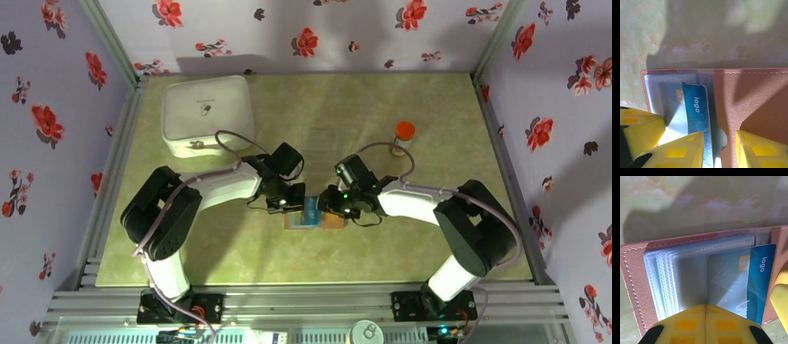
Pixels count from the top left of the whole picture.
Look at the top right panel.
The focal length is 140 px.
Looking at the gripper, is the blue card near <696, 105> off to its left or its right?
left
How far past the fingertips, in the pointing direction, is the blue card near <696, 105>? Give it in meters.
0.017 m
